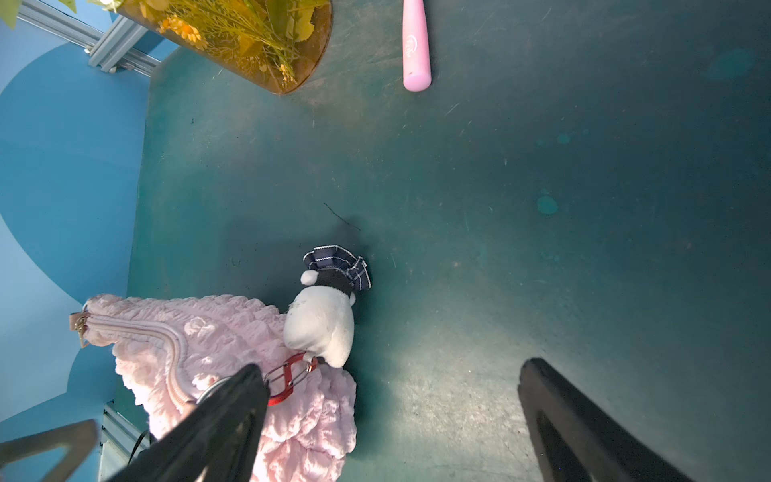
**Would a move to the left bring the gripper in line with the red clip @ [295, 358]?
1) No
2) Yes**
2)

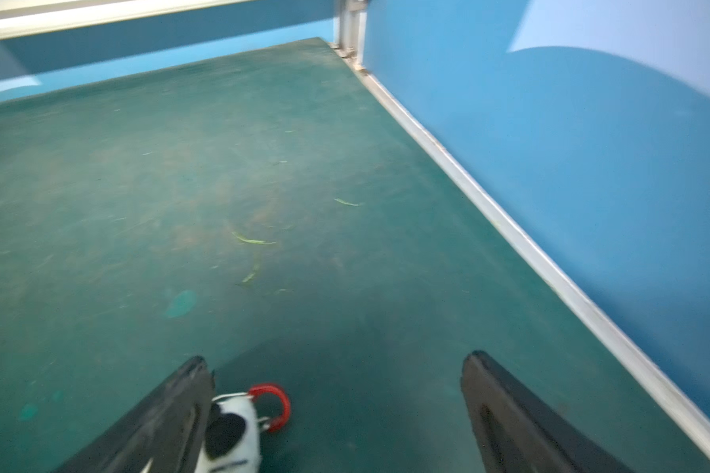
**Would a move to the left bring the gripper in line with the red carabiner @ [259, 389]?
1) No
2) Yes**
2)

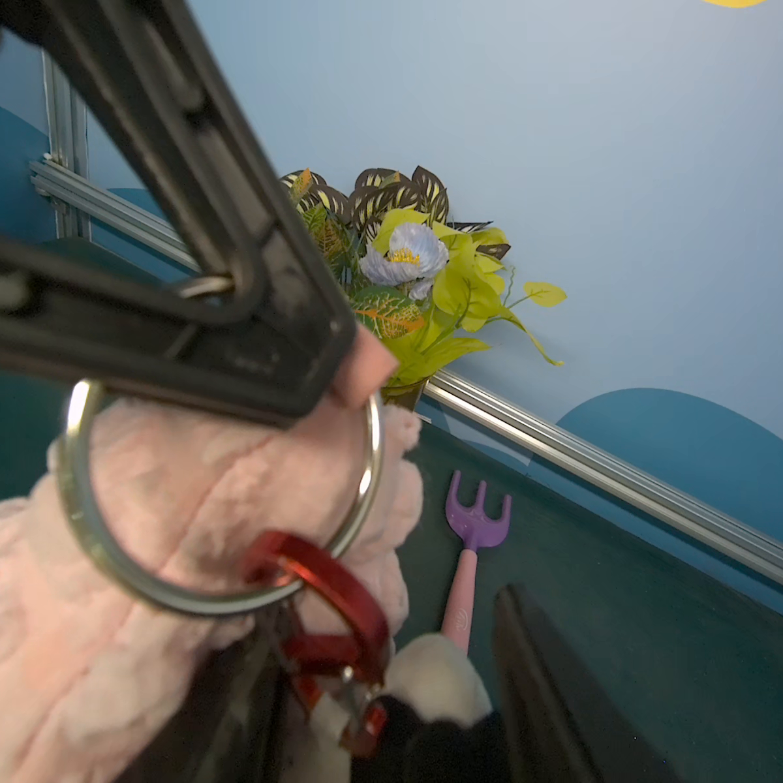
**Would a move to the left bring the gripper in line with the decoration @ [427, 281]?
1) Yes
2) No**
2)

